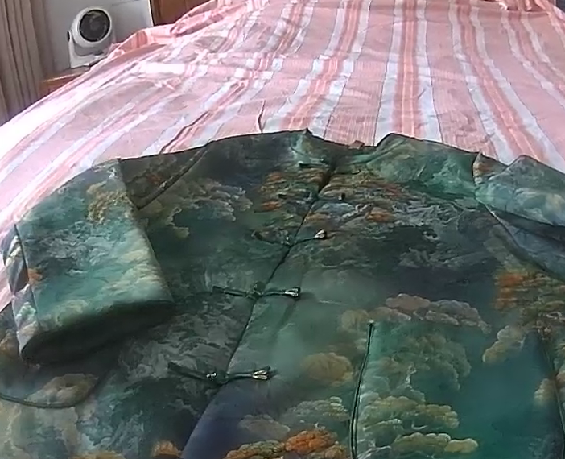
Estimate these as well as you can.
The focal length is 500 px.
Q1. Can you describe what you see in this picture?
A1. A green jacket with a cloud-like pattern and knotted fastenings lies on a bed with a pink and white striped cover, with a small white round device behind it.

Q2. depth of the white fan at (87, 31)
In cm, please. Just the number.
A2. 206.8

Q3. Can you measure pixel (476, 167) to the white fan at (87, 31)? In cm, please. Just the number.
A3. 208.8

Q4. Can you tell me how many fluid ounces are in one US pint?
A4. 16 US fluid ounces

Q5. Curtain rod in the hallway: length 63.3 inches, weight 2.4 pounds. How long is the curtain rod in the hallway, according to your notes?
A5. 63.3 inches

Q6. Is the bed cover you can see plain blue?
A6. No, the bed cover is pink and white with stripes.

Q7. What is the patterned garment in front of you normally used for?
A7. Wearing on the upper body

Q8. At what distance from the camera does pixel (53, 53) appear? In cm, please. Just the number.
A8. 232.2

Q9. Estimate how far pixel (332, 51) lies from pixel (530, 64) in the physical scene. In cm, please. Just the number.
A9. 57.2

